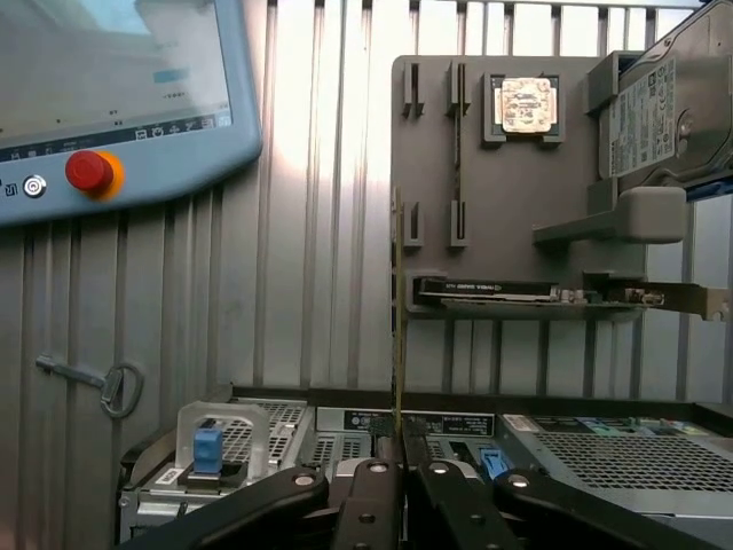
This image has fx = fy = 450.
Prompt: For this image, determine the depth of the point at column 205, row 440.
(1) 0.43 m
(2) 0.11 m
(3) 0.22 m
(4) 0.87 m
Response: (3)

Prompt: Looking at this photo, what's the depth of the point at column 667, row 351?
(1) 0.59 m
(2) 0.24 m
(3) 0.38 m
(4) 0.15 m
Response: (3)

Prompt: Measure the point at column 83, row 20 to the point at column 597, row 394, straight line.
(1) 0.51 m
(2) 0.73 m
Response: (1)

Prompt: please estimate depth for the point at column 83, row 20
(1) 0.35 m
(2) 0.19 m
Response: (1)

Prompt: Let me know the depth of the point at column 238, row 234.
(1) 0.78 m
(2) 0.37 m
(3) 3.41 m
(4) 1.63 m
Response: (2)

